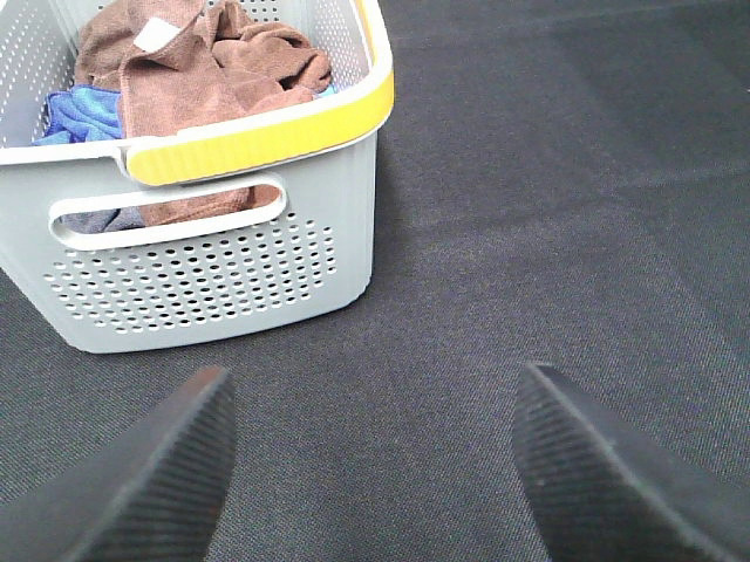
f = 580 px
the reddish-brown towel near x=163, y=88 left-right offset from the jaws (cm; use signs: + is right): -15.6
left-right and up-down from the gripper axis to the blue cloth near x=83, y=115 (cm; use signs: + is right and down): (-22.5, -1.2)
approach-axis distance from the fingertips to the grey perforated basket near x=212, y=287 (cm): 23.6
